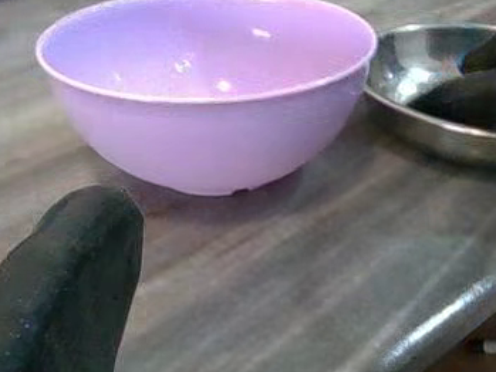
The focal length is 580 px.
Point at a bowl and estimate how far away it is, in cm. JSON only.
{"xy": [206, 80], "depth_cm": 30.5}
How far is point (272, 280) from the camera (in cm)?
21.0
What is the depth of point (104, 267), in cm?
8.1
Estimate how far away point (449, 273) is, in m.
0.215
